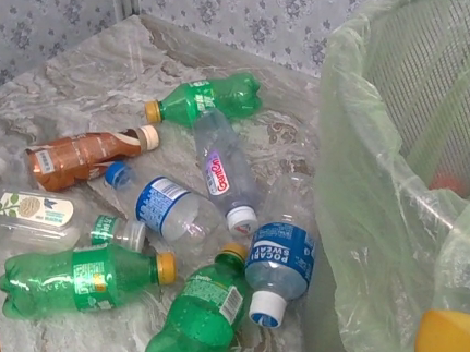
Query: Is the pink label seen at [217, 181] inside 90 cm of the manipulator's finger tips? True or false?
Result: true
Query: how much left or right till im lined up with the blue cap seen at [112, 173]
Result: Lining my fingers up with the blue cap seen at [112, 173] takes a sideways move of 10.4 cm to the left.
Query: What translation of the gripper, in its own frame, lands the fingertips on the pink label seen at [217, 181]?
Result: In the tool frame, the offset from the fingertips to the pink label seen at [217, 181] is 1.6 cm to the right, 13.6 cm down and 35.2 cm forward.
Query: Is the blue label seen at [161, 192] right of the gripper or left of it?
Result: For alignment with the blue label seen at [161, 192], the direction of travel is left.
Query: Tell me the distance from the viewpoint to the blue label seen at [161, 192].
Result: From the look of it, the blue label seen at [161, 192] is 44.7 cm from the camera.
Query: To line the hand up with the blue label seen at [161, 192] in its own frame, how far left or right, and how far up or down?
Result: The sideways and vertical offset from the gripper's axis to the blue label seen at [161, 192] is 4.3 cm to the left and 13.6 cm down.
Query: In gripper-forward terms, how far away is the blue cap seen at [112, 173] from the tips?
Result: Moving straight along its axis, the tool tip reaches the level of the blue cap seen at [112, 173] after 37.8 cm.
